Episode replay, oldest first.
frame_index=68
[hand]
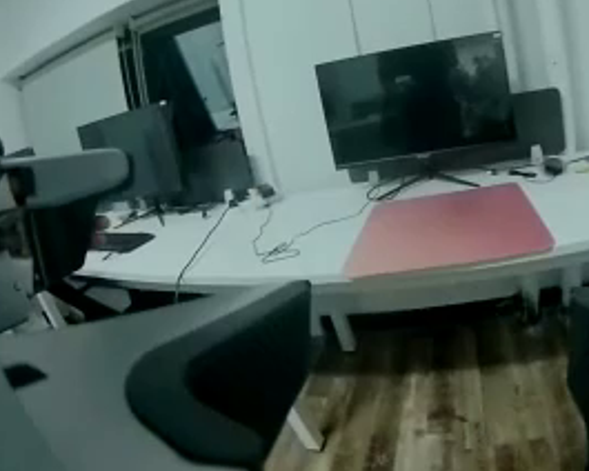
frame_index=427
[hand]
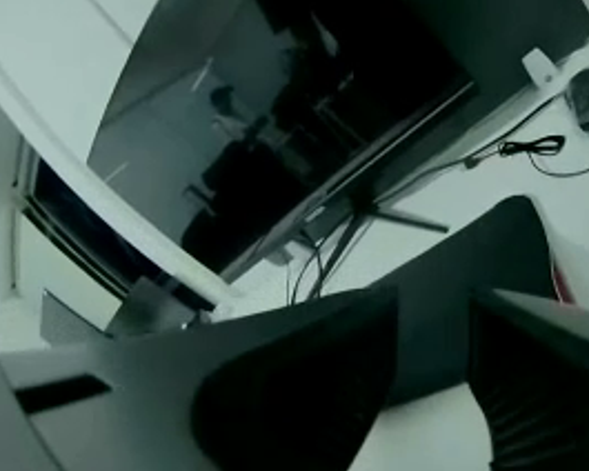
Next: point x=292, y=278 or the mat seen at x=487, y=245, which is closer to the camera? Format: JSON {"estimate": "mat seen at x=487, y=245"}
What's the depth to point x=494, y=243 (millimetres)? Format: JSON {"estimate_mm": 316}
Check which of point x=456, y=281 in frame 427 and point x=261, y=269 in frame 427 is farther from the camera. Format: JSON {"estimate": "point x=261, y=269 in frame 427"}
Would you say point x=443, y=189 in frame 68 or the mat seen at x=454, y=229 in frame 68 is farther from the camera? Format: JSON {"estimate": "point x=443, y=189 in frame 68"}
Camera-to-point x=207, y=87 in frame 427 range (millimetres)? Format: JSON {"estimate_mm": 451}
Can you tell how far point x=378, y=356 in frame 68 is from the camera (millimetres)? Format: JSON {"estimate_mm": 1547}
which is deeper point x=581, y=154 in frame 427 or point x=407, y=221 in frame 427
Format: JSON {"estimate": "point x=407, y=221 in frame 427"}
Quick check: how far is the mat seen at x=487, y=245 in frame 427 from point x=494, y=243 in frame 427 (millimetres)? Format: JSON {"estimate_mm": 9}
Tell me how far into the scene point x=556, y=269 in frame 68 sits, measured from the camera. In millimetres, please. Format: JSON {"estimate_mm": 1201}
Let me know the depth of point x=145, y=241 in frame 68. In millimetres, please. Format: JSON {"estimate_mm": 1337}
